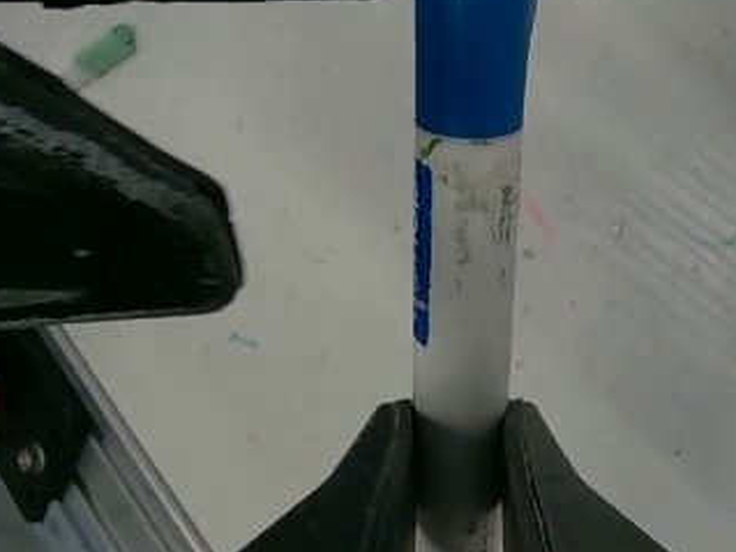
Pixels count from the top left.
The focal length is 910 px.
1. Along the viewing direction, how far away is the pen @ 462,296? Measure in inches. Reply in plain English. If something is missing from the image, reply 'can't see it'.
It's 5.0 inches away.
